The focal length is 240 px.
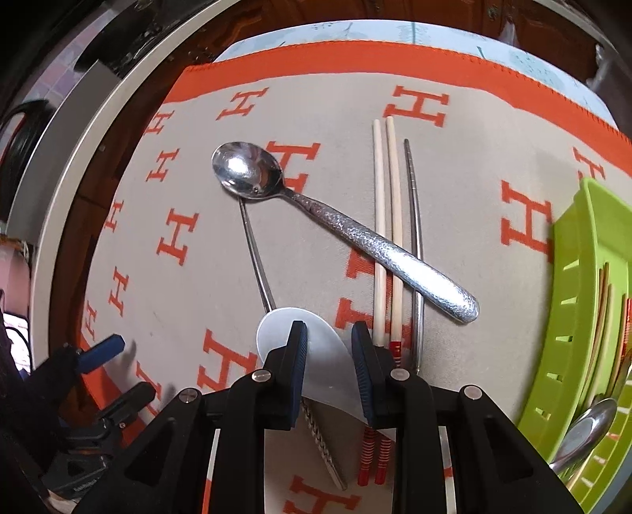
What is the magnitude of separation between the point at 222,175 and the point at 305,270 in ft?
0.302

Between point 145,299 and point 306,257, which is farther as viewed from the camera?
point 145,299

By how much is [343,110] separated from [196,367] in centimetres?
22.6

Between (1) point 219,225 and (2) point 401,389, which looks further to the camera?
(1) point 219,225

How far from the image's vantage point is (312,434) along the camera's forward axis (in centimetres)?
12.1

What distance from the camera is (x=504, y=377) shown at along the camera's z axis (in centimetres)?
10.0

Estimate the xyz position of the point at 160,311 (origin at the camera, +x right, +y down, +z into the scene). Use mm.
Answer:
(-141, 34, 169)

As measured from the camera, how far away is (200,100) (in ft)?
0.754

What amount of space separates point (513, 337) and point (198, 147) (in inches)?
12.00

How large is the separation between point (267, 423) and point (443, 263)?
0.114 metres

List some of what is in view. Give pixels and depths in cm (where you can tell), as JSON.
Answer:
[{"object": "white ceramic spoon", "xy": [328, 372], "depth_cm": 12.1}, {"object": "green tray", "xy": [573, 316]}, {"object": "red-tipped chopsticks", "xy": [380, 211], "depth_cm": 13.5}, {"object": "steel chopstick", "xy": [257, 261], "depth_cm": 15.2}]

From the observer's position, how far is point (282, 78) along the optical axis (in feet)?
0.630

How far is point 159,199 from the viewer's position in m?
0.200

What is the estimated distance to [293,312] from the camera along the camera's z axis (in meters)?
0.133

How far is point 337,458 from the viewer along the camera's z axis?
114mm

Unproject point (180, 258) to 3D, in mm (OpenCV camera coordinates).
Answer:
(-119, -11, 173)

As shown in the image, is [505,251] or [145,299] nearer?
[505,251]

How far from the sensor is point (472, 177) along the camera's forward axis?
12.6 centimetres
